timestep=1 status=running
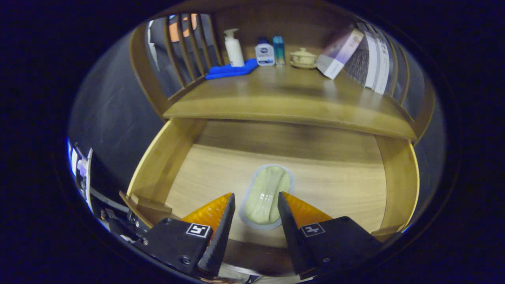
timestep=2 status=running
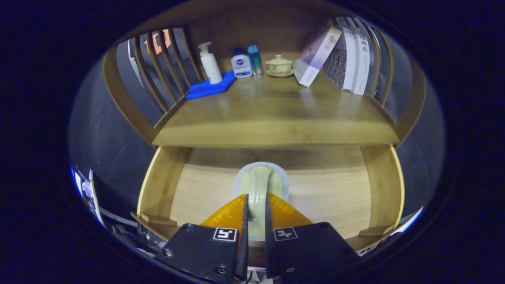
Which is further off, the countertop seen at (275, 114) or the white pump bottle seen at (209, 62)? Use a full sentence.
Between the white pump bottle seen at (209, 62) and the countertop seen at (275, 114), the one that lies farther from the camera is the white pump bottle.
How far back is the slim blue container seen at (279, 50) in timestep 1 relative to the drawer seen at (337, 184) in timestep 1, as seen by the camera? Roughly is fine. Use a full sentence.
The camera's distance to the slim blue container seen at (279, 50) in timestep 1 is greater than its distance to the drawer seen at (337, 184) in timestep 1 by 97 mm.
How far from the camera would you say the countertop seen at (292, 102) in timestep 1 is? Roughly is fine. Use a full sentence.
The distance from the camera to the countertop seen at (292, 102) in timestep 1 is 172 mm.
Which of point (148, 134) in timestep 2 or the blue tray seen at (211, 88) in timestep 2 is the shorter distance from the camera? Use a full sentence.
Between the blue tray seen at (211, 88) in timestep 2 and point (148, 134) in timestep 2, the nearer to the camera turns out to be point (148, 134) in timestep 2.
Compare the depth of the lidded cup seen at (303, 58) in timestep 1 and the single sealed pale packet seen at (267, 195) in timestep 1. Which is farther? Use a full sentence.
Of the lidded cup seen at (303, 58) in timestep 1 and the single sealed pale packet seen at (267, 195) in timestep 1, the more remote from the camera is the lidded cup.
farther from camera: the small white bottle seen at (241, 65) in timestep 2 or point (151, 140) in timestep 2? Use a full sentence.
Between the small white bottle seen at (241, 65) in timestep 2 and point (151, 140) in timestep 2, the greater distance from the camera belongs to the small white bottle seen at (241, 65) in timestep 2.
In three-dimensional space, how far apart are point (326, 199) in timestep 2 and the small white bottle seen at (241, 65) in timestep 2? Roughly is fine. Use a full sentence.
The estimated distance from the small white bottle seen at (241, 65) in timestep 2 to point (326, 199) in timestep 2 is 488 mm.
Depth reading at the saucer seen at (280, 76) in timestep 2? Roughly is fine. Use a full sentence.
Seen from the camera, the saucer seen at (280, 76) in timestep 2 lies at a depth of 326 mm.
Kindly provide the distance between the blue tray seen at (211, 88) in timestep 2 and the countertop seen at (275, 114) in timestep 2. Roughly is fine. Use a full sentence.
A straight line from the blue tray seen at (211, 88) in timestep 2 to the countertop seen at (275, 114) in timestep 2 would be 230 mm long.
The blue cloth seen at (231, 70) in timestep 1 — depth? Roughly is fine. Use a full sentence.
Looking through the camera, the blue cloth seen at (231, 70) in timestep 1 is about 295 mm away.
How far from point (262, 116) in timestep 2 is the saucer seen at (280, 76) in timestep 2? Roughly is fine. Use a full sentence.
Going straight from the saucer seen at (280, 76) in timestep 2 to point (262, 116) in timestep 2 covers 223 mm.
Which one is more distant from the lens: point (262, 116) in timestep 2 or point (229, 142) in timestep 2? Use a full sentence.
Of point (262, 116) in timestep 2 and point (229, 142) in timestep 2, the more remote from the camera is point (262, 116) in timestep 2.
